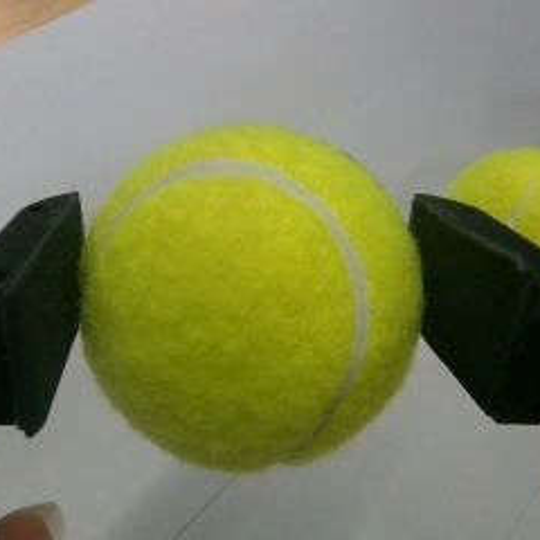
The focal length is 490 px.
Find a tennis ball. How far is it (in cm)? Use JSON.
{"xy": [250, 284], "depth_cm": 8.0}
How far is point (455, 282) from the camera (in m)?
0.093
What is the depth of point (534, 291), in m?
0.075
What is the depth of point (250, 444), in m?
0.087
